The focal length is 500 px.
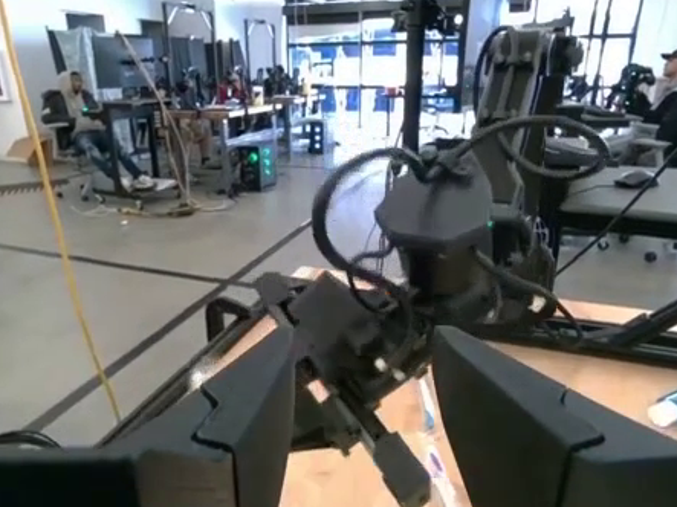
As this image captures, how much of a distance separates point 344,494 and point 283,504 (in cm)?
5.6

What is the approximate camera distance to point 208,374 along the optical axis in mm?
619

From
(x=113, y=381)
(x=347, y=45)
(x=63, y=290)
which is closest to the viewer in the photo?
(x=113, y=381)

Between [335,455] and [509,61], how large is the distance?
0.400 meters

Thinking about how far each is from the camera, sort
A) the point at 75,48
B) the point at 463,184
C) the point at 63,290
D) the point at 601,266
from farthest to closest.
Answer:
the point at 75,48, the point at 601,266, the point at 63,290, the point at 463,184

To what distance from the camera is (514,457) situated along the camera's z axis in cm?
7.2

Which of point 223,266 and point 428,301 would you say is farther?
point 223,266

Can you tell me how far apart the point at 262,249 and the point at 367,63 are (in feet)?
8.681

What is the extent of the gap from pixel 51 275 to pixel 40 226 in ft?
3.782

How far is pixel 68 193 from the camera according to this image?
4.680 meters

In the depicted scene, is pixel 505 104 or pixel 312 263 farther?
pixel 312 263

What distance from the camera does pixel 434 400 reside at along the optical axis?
0.573m

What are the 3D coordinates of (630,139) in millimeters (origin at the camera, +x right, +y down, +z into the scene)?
(1811, -708, 3148)

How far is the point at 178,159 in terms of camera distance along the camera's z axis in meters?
4.647

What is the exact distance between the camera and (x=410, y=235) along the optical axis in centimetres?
26.6

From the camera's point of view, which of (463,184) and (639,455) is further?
(463,184)

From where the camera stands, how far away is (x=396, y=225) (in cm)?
27.1

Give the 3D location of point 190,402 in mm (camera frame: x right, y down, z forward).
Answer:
(-21, 21, 69)

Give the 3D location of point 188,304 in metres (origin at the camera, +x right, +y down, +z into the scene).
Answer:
(-0.812, 0.277, 2.642)

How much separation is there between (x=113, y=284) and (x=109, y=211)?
5.486ft

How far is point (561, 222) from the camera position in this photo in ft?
3.863

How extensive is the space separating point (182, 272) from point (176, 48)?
267.7 centimetres

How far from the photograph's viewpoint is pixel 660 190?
125.5 cm
